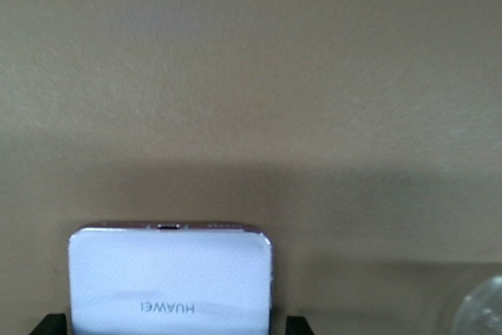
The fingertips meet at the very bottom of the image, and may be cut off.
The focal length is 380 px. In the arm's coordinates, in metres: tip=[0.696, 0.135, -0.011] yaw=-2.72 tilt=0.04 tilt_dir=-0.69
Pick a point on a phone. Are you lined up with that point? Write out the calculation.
Phone: at (168, 323)
Spot straight below the gripper: (179, 325)
Offset right in the picture ≈ -0.002 m
Offset up in the picture ≈ 0.011 m
Picture right, in the arm's axes = (cos(yaw), sin(yaw)) = (cos(-2.72), sin(-2.72)) = (-0.912, -0.409)
Picture up, in the arm's axes = (-sin(yaw), cos(yaw)) = (0.409, -0.912)
Move = offset right × picture right + offset up × picture up = -0.002 × (-0.912, -0.409) + 0.011 × (0.409, -0.912) = (0.006, -0.009) m
New position = tip + move = (0.696, 0.135) + (0.006, -0.009) = (0.702, 0.126) m
Distance to move = √(0.006² + (-0.009)²) = 0.011 m
Lined up (within 0.02 m)? 0.011 < 0.02, so yes
